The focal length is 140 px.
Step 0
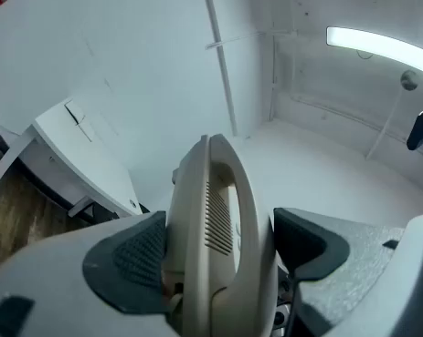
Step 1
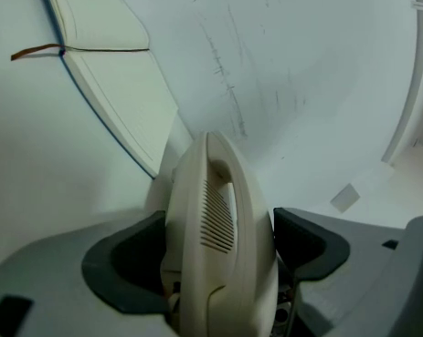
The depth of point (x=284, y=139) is 0.42 m.
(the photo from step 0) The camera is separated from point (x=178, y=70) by 1.04 m.
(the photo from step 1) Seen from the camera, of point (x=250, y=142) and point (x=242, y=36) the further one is point (x=250, y=142).
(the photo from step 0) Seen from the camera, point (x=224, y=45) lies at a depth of 1.06 m.
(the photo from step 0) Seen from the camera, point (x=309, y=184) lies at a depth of 1.50 m.
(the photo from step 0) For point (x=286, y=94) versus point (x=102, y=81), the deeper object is point (x=286, y=94).
